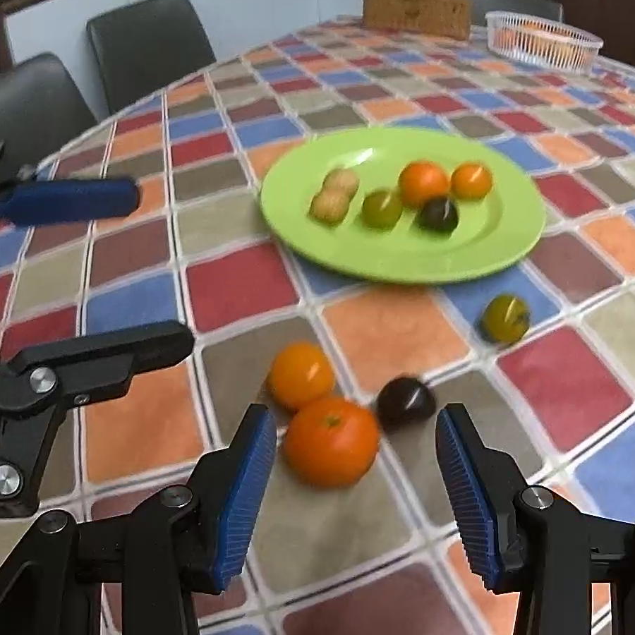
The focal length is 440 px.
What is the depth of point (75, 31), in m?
0.77
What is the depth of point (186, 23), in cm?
100.0
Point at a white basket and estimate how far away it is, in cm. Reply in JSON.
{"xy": [527, 38], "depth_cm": 71.4}
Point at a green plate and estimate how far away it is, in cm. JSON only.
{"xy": [499, 229], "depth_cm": 29.9}
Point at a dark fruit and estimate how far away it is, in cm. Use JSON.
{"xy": [406, 401], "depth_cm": 19.4}
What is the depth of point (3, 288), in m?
0.27
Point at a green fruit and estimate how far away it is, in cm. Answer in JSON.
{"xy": [508, 315], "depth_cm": 22.9}
